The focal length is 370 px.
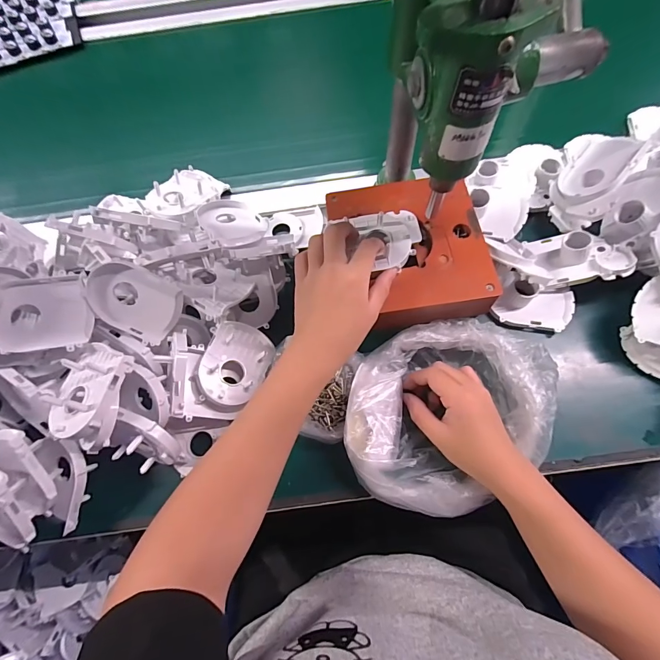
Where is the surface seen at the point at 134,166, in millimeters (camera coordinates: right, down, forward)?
(-505, -424, 958)

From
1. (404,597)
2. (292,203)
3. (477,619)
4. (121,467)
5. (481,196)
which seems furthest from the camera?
(292,203)

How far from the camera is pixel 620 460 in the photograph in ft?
1.13

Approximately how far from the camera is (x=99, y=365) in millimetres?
320

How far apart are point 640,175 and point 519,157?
0.420 feet

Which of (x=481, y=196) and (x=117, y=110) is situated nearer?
(x=481, y=196)

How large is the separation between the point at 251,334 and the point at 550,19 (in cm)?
32.5

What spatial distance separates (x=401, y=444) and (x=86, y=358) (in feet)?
1.00

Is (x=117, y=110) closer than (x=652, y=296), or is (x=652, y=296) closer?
(x=652, y=296)

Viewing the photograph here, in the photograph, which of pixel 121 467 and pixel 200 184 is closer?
pixel 121 467

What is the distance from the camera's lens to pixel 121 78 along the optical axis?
0.86 meters

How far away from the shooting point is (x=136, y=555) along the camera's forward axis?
269 millimetres

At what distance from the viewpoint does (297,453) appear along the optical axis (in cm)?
36.5

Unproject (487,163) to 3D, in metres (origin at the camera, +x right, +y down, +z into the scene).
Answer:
(0.189, -0.200, 0.446)

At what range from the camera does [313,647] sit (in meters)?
0.24

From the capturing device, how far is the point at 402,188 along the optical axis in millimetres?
394

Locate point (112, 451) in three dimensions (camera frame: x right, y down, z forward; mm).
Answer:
(-208, 116, 355)

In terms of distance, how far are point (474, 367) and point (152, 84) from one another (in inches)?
39.85

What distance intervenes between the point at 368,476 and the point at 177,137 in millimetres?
1021

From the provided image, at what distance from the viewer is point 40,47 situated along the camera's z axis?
60.6 cm

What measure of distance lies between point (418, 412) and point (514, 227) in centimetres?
25.0

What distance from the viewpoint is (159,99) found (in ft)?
3.05

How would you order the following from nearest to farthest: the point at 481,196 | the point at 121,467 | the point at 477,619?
the point at 477,619, the point at 121,467, the point at 481,196
